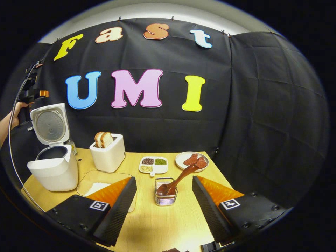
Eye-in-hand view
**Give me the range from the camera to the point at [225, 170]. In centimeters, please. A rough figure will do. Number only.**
83

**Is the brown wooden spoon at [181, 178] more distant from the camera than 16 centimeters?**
Yes

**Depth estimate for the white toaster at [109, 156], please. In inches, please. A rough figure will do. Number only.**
18

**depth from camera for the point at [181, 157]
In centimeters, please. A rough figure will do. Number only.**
66

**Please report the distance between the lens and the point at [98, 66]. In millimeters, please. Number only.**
587

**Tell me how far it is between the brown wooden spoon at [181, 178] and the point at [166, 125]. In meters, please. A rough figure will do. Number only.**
0.53

